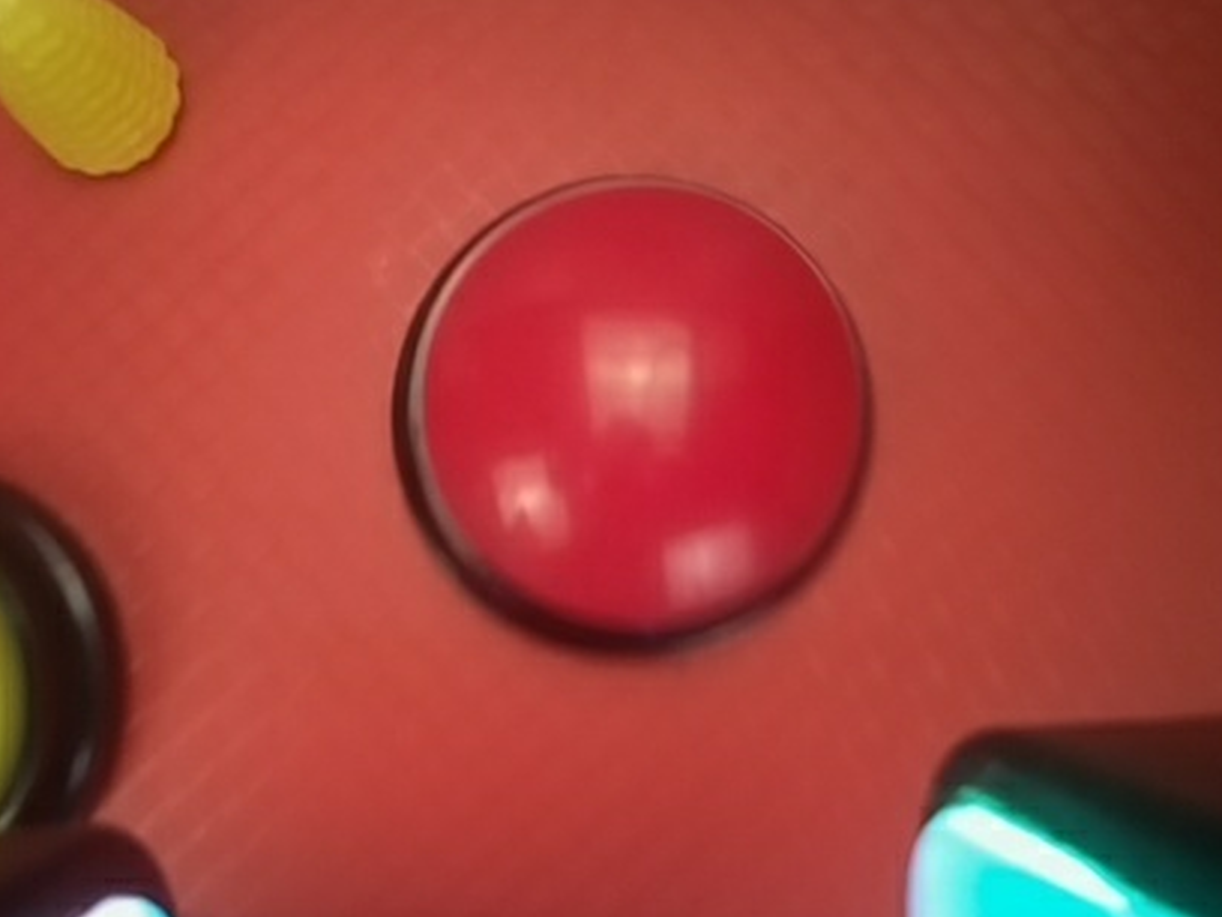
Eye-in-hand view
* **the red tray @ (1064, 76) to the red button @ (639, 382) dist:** 121 millimetres
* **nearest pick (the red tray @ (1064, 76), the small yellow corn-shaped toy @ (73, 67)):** the small yellow corn-shaped toy
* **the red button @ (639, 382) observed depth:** 159 millimetres
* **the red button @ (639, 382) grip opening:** 80 millimetres
